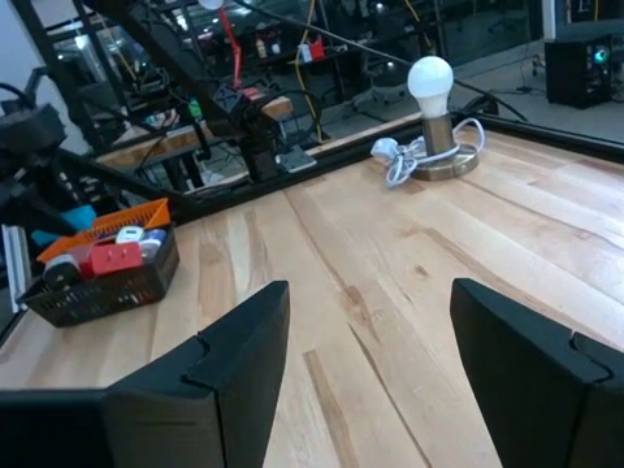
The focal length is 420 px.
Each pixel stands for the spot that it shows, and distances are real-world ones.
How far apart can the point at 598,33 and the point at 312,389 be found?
142.24 inches

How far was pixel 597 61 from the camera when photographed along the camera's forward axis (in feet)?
9.35

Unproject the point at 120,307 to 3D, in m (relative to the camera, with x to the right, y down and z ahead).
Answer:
(-0.213, 0.082, 0.487)

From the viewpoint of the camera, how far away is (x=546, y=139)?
0.57 m

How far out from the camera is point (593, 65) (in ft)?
9.37

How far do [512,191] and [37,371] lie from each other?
0.54 m

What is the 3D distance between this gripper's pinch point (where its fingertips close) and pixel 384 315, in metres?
0.25

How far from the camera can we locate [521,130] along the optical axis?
617 millimetres

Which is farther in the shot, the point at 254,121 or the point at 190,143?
the point at 190,143

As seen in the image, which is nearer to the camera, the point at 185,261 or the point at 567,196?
the point at 567,196

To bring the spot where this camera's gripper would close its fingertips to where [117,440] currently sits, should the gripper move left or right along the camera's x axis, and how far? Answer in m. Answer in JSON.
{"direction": "left", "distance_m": 0.035}

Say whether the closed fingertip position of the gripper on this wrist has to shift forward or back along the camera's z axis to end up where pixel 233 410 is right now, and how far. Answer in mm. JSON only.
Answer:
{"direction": "back", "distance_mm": 40}

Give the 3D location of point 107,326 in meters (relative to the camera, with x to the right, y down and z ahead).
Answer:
(-0.220, 0.100, 0.471)

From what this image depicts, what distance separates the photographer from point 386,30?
3.97m

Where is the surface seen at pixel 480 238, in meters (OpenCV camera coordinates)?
(0.166, 0.004, 0.408)

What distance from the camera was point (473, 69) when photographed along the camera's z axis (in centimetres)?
447.9

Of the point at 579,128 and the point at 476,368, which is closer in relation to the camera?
the point at 476,368

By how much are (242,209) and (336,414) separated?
0.45 meters

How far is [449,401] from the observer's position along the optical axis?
25.8 cm

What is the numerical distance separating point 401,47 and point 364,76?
0.57m

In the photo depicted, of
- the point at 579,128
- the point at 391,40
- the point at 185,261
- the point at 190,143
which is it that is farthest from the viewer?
the point at 391,40

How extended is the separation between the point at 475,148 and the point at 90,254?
0.50 metres

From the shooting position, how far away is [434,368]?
284 mm

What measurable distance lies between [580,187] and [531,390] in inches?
17.81

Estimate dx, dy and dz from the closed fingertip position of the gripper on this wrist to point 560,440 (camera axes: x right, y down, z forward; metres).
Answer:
(0.020, 0.014, -0.047)

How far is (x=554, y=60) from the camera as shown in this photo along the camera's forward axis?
3078 millimetres

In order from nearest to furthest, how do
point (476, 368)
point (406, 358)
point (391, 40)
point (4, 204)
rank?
point (476, 368)
point (406, 358)
point (4, 204)
point (391, 40)
